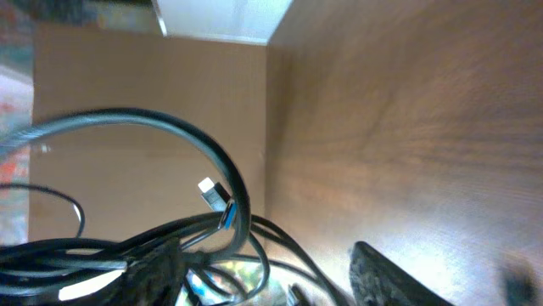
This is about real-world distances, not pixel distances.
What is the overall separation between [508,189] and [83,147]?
3.435 feet

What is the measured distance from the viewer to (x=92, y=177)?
2.944 ft

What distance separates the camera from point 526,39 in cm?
20.0

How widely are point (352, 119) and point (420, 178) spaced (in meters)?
0.164

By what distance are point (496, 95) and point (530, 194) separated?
7.9 centimetres

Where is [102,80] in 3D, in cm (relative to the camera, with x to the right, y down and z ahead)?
(-55.3, -24.0, 90.5)

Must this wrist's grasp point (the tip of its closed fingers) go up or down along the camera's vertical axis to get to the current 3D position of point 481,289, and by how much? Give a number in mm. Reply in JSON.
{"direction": "down", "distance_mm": 81}

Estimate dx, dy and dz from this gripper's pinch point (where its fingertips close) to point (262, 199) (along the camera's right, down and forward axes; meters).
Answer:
(-0.024, 0.136, 0.922)

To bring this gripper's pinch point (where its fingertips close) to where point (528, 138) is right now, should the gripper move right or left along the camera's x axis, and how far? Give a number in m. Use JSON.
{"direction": "right", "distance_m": 0.188}

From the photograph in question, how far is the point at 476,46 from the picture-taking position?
23.6cm

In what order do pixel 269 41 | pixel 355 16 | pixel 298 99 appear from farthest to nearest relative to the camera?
1. pixel 269 41
2. pixel 298 99
3. pixel 355 16

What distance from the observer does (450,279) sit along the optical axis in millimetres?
259

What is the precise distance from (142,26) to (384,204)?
99.6 centimetres

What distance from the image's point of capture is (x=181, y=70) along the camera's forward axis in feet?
3.130

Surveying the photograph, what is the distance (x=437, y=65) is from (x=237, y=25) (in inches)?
29.03

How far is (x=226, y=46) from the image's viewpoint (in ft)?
3.231

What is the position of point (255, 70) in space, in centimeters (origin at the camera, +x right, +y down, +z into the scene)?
(-4.8, -29.9, 100.7)

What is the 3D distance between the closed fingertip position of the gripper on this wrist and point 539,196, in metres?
0.213

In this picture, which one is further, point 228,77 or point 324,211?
point 228,77

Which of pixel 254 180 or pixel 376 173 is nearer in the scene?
pixel 376 173

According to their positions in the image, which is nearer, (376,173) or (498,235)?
(498,235)

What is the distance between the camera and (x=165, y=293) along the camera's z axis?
8.0 cm

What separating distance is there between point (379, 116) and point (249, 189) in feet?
2.304

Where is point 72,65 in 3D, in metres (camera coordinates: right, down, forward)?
(-0.641, -0.283, 0.889)

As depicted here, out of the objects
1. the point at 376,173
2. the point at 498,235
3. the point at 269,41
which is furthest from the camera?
the point at 269,41

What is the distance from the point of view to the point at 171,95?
94.9cm

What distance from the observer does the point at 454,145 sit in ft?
0.843
